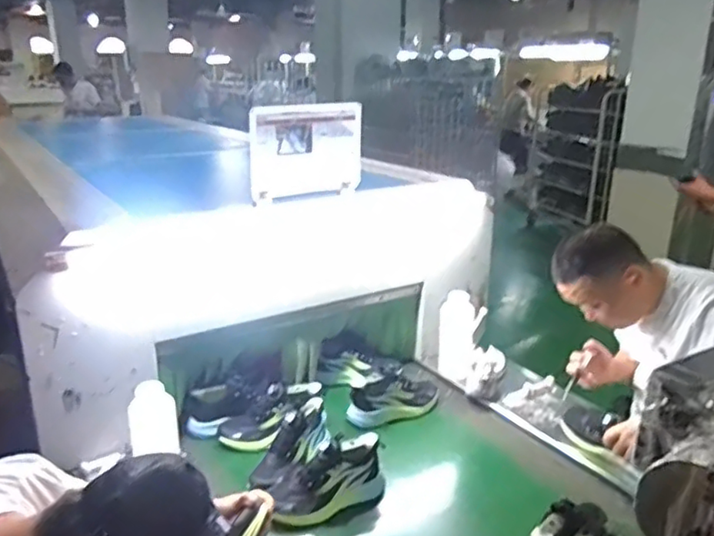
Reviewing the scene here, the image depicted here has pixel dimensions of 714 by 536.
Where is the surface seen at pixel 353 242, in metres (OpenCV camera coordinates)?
(-0.010, -0.068, 1.658)

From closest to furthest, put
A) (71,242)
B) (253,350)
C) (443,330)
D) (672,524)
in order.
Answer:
(672,524) < (71,242) < (253,350) < (443,330)

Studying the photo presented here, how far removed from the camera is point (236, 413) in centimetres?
158.5

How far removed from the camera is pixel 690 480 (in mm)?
430

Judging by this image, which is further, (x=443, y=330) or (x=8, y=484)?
(x=443, y=330)

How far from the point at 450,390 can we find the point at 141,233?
94.5cm

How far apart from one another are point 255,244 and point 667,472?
45.85 inches

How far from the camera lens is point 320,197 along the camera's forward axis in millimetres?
1566

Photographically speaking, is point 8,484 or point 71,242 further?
point 71,242

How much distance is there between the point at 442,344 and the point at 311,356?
392mm

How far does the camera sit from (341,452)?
1.29 m

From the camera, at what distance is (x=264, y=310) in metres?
1.54

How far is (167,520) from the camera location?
770 millimetres

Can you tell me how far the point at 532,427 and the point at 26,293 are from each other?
4.070 feet

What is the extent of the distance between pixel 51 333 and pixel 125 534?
0.66 meters

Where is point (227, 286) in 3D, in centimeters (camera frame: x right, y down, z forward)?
(-31.1, 4.3, 146.3)

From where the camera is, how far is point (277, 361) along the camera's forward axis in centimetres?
160.7

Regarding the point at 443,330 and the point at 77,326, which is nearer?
the point at 77,326

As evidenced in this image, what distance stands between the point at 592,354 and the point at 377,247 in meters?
0.62

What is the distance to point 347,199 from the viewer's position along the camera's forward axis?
5.283 ft

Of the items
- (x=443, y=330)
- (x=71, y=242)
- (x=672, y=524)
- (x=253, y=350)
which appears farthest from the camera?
(x=443, y=330)

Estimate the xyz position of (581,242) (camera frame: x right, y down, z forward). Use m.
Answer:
(0.523, -0.060, 1.454)

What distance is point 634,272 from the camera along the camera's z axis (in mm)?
1443
